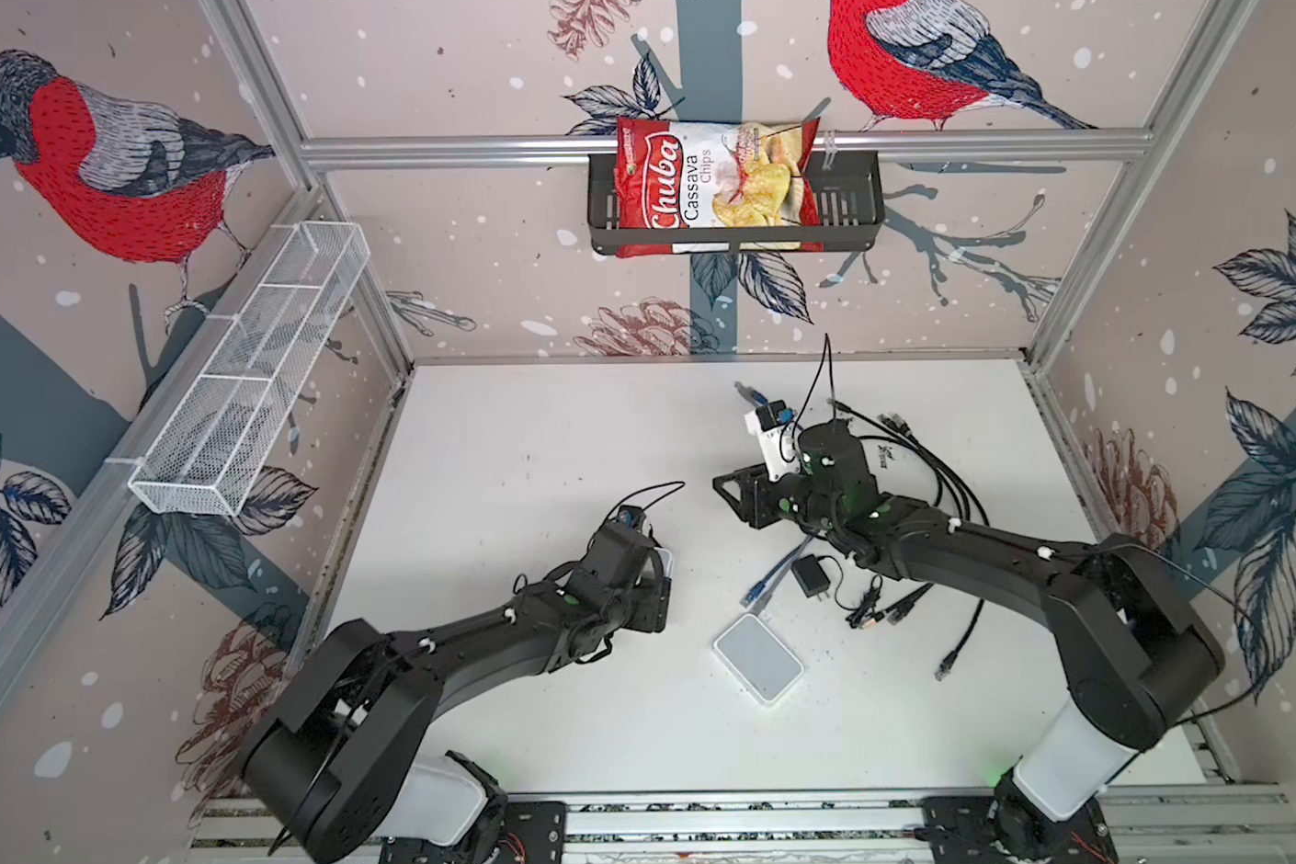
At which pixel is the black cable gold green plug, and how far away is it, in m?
(887, 421), 1.142 m
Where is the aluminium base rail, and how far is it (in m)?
(1257, 833), 0.758 m
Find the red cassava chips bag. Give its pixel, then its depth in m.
(669, 172), 0.907 m
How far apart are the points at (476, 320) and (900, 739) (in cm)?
96.2
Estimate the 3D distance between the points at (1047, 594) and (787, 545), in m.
0.520
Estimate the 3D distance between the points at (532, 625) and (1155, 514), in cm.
90.7
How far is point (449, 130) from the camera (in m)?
0.950
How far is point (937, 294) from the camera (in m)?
1.211
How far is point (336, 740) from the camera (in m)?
0.447
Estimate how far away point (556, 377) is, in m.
1.264
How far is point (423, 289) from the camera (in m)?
1.184
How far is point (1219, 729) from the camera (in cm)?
86.4
